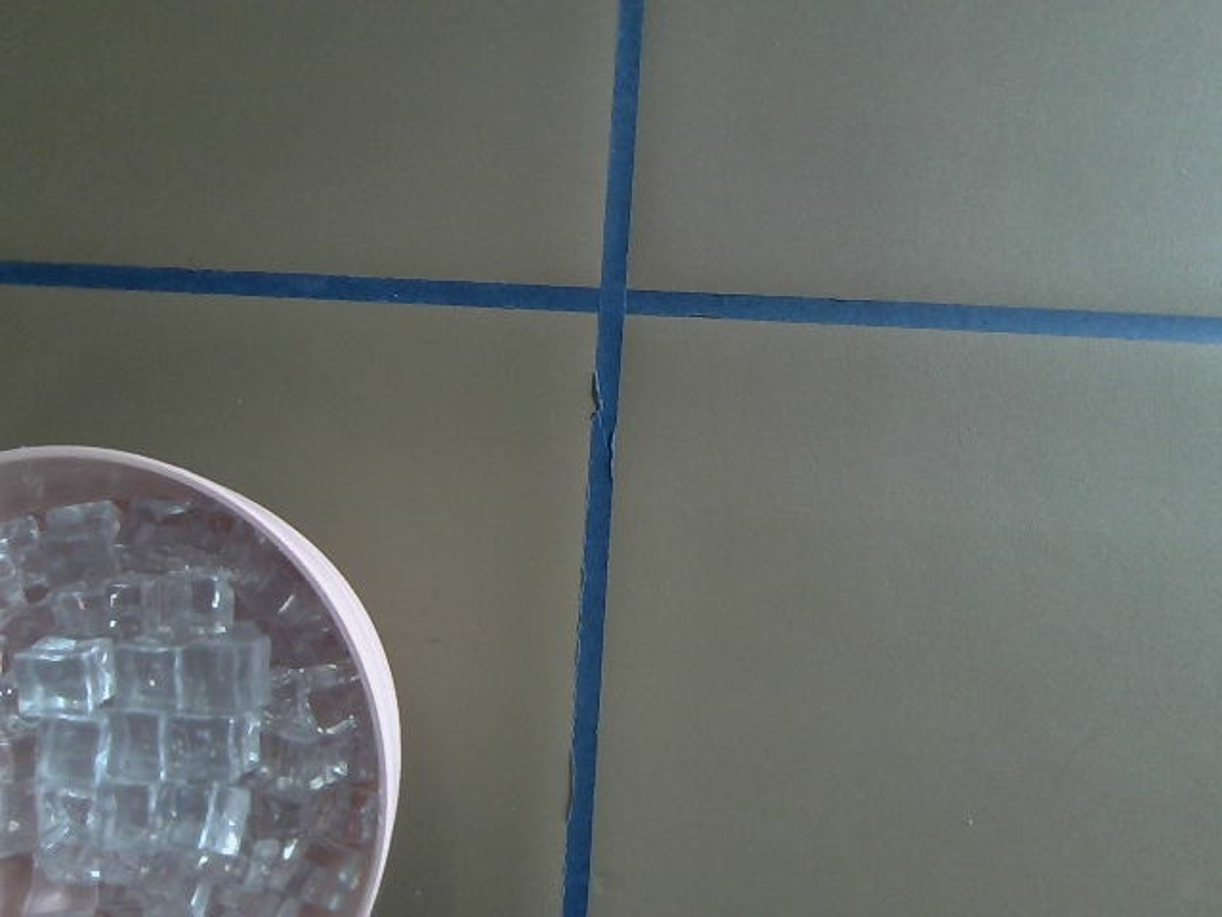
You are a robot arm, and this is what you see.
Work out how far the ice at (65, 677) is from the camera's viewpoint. 11.8 in.
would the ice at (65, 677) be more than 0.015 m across Yes.
